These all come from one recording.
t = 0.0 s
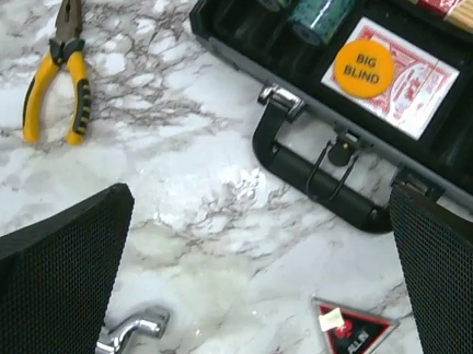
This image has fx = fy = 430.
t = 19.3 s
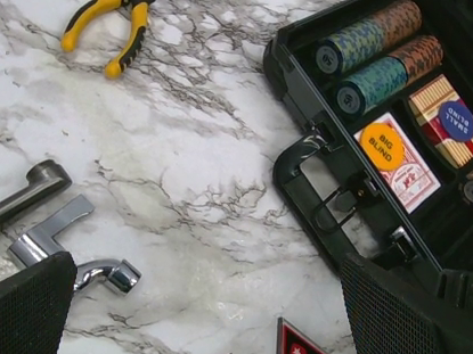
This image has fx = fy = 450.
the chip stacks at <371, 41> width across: 3.7 centimeters
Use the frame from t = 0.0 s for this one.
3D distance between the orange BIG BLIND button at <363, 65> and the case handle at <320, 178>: 9.7 centimeters
